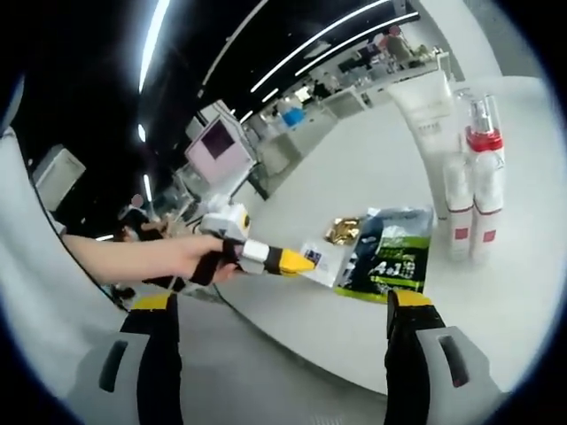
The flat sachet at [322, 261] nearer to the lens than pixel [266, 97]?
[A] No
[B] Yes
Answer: B
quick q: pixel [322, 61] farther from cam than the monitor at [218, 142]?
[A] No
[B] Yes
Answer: B
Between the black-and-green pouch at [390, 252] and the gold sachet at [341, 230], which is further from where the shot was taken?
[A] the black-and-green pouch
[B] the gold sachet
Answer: B
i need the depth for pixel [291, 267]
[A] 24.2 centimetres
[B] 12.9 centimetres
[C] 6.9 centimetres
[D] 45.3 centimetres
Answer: A
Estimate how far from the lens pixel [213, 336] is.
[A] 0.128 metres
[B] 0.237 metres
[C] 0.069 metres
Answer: B
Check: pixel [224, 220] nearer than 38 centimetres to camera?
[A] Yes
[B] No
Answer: A
